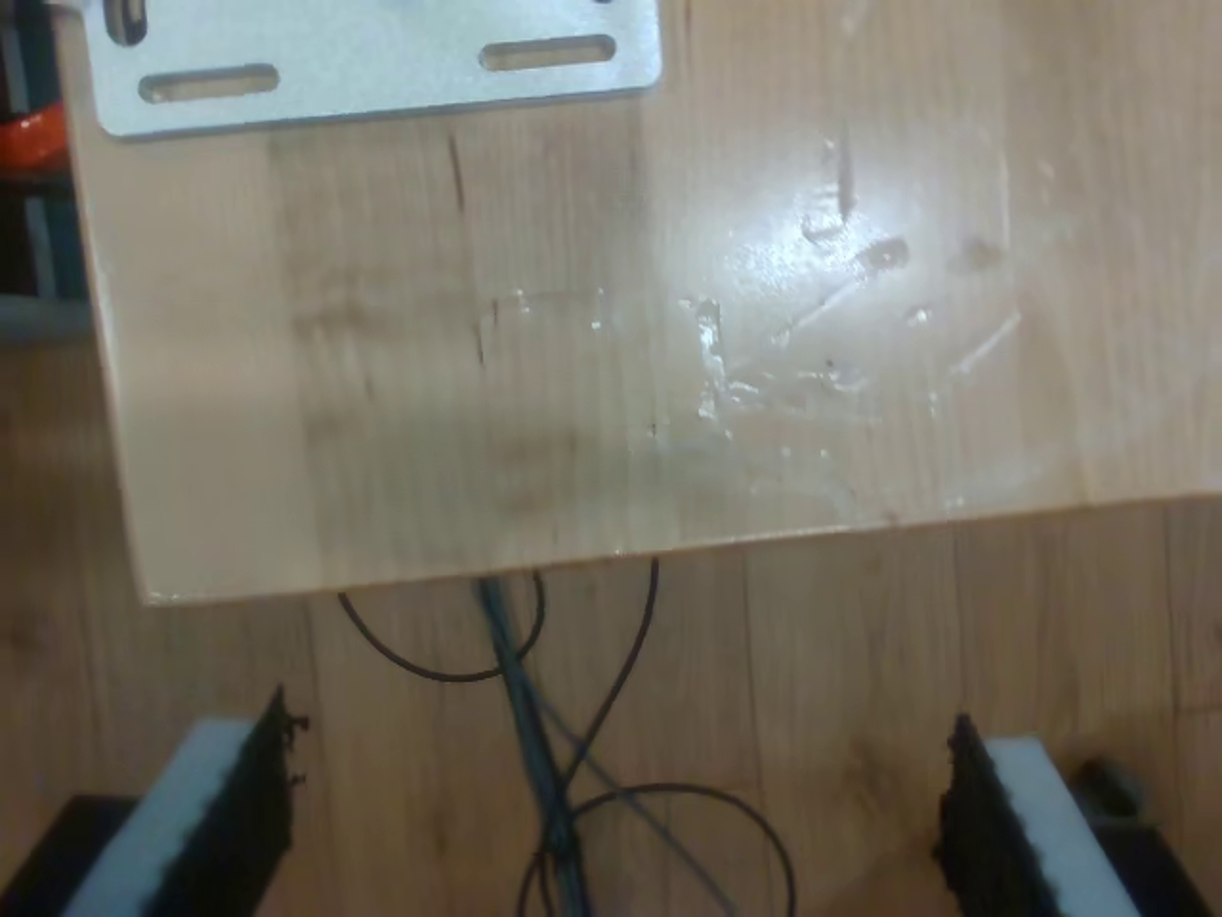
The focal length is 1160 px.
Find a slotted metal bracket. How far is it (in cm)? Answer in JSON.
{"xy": [375, 69], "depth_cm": 26.5}
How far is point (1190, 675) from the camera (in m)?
1.012
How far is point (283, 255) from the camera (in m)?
0.273
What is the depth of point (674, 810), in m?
1.004
